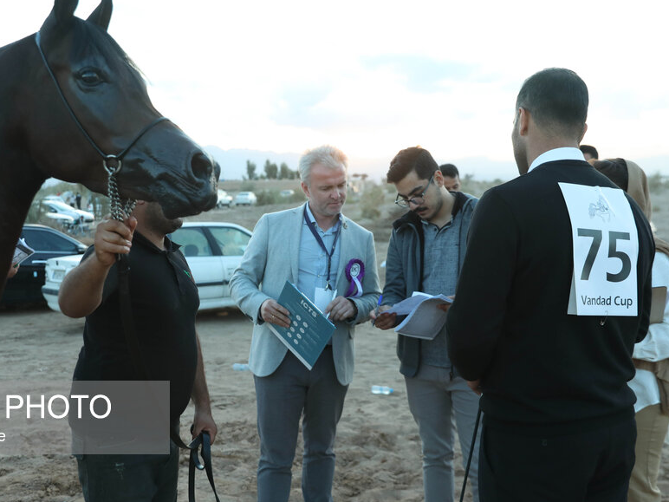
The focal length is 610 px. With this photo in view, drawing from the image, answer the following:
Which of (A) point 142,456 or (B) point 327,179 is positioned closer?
(A) point 142,456

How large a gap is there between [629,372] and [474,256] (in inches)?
27.2

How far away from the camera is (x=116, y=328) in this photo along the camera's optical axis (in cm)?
232

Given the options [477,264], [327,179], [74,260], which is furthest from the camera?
[74,260]

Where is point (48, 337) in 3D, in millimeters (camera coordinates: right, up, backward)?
(-4320, -1308, -8926)

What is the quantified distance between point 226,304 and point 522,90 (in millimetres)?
8600

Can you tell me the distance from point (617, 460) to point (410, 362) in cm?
160

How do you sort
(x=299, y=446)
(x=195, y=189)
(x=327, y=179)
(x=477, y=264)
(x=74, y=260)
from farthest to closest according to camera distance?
(x=74, y=260)
(x=299, y=446)
(x=327, y=179)
(x=477, y=264)
(x=195, y=189)

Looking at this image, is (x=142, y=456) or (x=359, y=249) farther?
(x=359, y=249)

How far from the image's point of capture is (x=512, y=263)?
1.97 meters

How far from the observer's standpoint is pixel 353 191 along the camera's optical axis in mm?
34652

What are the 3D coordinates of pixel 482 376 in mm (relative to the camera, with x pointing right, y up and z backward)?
(521, -445, -2180)

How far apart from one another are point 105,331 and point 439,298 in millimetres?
1606

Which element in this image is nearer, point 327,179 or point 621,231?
point 621,231

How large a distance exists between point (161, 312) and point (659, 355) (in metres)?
2.27

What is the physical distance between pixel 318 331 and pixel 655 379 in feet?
5.42

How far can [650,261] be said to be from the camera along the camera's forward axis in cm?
223

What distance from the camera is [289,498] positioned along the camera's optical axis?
13.8 feet

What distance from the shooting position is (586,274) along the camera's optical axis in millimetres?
1956

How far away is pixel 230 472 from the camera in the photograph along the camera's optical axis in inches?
176

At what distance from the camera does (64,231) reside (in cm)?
1737

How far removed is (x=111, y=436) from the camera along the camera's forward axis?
2.31 metres

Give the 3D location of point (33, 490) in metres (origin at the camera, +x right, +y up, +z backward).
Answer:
(-2.03, -1.61, -3.98)
